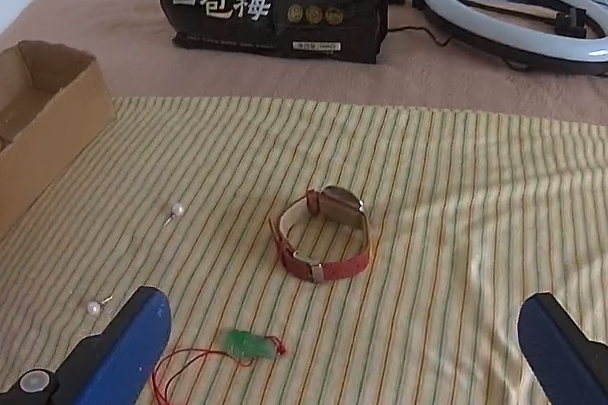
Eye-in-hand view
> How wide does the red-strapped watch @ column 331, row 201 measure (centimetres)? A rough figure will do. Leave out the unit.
6
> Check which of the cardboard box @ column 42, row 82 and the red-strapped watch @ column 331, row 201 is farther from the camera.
cardboard box
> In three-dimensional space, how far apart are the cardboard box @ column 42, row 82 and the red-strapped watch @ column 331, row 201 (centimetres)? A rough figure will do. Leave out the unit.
36
